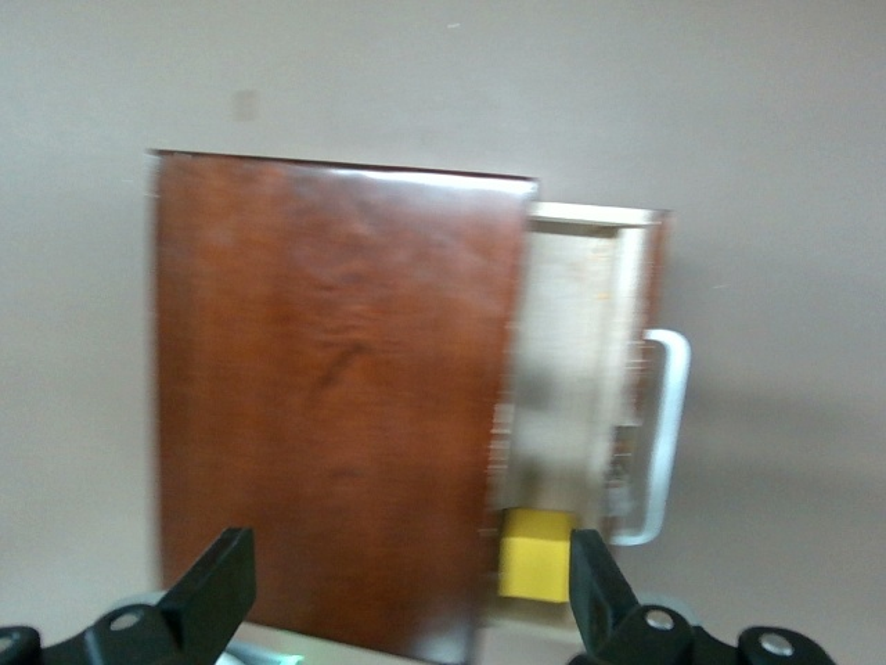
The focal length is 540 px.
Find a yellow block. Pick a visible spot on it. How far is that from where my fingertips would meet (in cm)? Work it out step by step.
Where the fingertips would meet: pixel (413, 541), depth ≈ 16.4 cm
Yellow block: pixel (536, 556), depth ≈ 39.3 cm
Ahead = object depth - fingertip depth = 39.3 - 16.4 = 22.9 cm
Right of the fingertips ≈ 7.6 cm
Down from the fingertips ≈ 9.8 cm
Total distance = √(ahead² + right² + down²) = √(22.9² + 7.6² + 9.8²) = 26.0 cm
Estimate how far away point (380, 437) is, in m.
0.36
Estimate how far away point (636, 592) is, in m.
0.57
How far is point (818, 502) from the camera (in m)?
0.52
